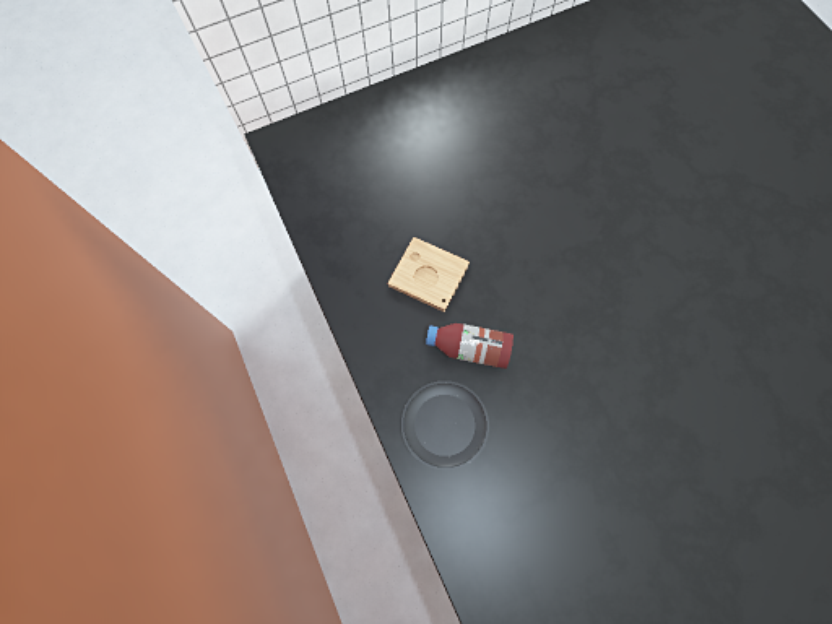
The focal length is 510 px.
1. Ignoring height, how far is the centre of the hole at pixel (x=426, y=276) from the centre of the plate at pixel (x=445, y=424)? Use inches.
9.4 inches
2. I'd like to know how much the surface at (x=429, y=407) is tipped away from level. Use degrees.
2°
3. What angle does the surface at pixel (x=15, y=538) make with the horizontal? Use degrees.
90°
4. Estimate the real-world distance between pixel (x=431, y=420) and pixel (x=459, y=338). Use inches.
5.1 inches
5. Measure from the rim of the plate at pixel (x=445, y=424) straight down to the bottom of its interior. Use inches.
0.3 inches
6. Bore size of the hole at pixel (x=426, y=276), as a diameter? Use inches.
1.6 inches
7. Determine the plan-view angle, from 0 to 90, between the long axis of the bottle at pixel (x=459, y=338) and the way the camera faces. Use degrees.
76°
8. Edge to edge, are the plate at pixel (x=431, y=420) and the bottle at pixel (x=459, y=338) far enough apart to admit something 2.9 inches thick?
no
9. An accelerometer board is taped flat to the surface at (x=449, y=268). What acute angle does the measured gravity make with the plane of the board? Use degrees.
90°
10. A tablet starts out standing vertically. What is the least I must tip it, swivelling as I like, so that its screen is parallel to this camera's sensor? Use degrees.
71°
